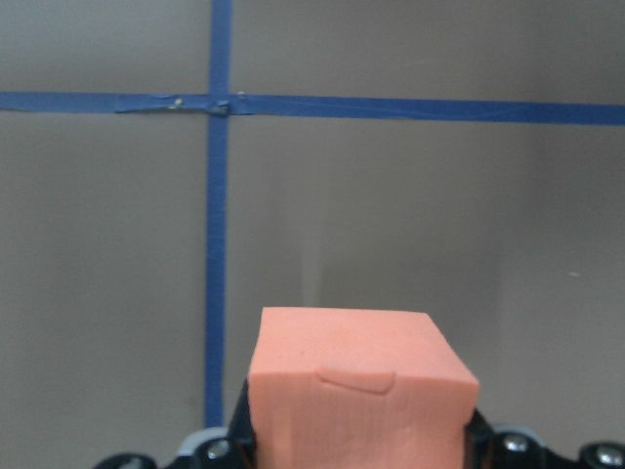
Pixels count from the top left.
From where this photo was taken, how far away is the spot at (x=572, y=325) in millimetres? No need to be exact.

220

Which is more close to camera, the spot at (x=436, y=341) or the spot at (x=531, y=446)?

spot at (x=531, y=446)

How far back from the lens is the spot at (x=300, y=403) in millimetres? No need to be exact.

116

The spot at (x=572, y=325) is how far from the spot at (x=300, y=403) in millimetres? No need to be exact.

166

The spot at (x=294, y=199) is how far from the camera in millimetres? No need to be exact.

220

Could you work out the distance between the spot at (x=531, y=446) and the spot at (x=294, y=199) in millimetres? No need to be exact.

145

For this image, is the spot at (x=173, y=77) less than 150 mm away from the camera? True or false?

False

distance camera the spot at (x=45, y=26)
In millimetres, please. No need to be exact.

219

